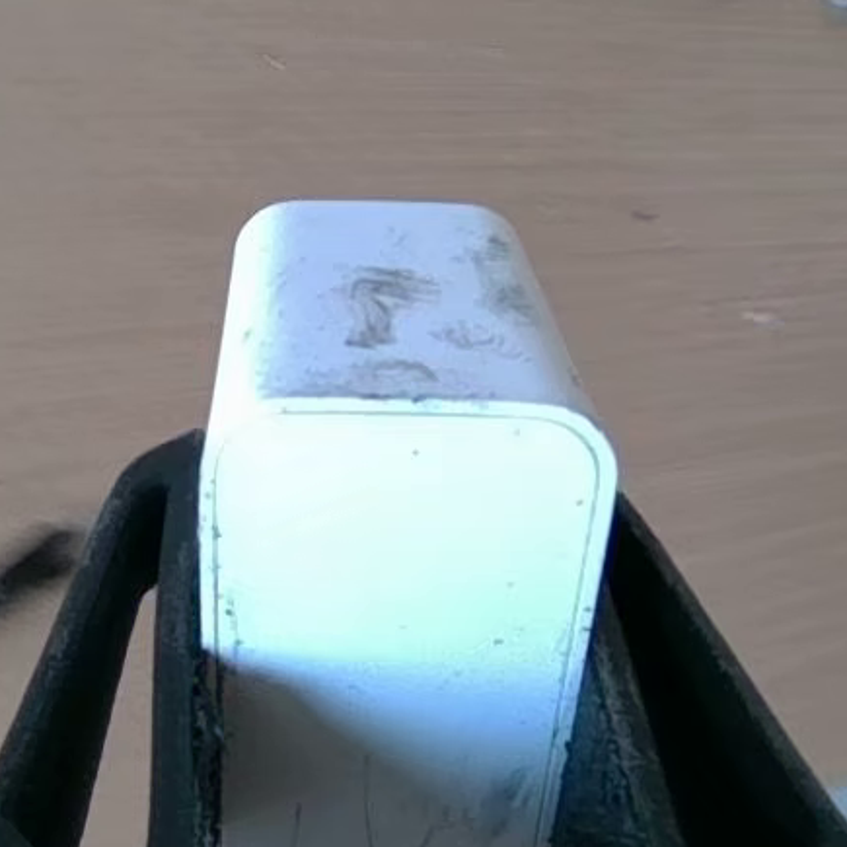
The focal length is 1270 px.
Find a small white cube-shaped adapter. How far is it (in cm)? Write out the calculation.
Pixel: (405, 499)
Endpoints: (201, 585), (598, 585)
Size in pixels = 598 - 201 = 397 px
Actual size ≈ 3.1 cm
Distance = focal length × actual size / size in pixels = 1270 × 3.1 / 397 = 9.9 cm
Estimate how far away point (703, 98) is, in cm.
55.4
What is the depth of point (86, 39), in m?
0.435
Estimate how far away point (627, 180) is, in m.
0.516
